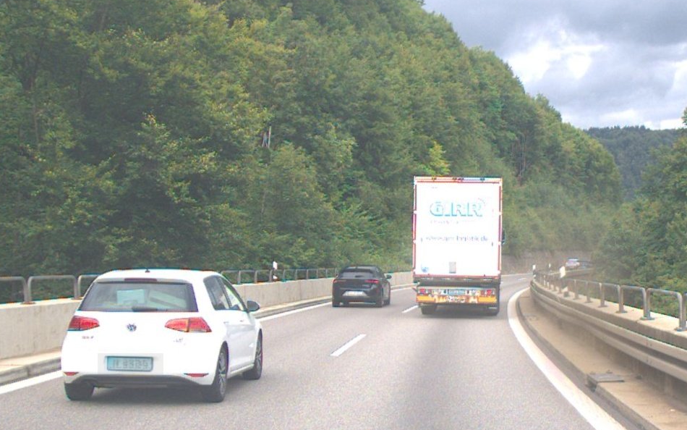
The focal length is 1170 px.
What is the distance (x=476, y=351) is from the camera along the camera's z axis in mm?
20944

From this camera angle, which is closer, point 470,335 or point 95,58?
point 470,335

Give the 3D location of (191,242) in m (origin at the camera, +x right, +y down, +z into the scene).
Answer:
(-5.03, 0.87, 39.61)

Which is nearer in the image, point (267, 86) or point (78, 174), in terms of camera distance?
point (78, 174)

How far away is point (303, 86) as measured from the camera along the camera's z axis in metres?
63.2

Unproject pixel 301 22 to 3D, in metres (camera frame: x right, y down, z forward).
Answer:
(-2.71, -12.19, 78.92)

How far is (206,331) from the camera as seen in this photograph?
478 inches

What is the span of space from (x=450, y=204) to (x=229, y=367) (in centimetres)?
2001

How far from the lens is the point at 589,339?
21.4m

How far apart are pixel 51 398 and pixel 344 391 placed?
3797 mm

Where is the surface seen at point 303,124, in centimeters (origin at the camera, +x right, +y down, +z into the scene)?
(-206, -445, 6138)

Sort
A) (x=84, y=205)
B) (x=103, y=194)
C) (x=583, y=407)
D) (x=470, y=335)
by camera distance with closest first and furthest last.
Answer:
(x=583, y=407) → (x=470, y=335) → (x=84, y=205) → (x=103, y=194)

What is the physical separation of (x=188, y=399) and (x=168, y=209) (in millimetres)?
28039

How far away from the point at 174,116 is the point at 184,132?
175cm

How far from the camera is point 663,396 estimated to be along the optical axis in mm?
12680

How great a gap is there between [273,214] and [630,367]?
41.9 metres

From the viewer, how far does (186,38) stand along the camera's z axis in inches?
1612

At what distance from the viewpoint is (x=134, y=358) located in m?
11.5

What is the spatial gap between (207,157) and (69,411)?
2525 cm

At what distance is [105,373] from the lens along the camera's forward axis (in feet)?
38.3

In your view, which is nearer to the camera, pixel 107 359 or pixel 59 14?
pixel 107 359

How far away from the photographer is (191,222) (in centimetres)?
4073

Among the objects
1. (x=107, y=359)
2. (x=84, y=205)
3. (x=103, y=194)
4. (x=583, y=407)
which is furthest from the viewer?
(x=103, y=194)
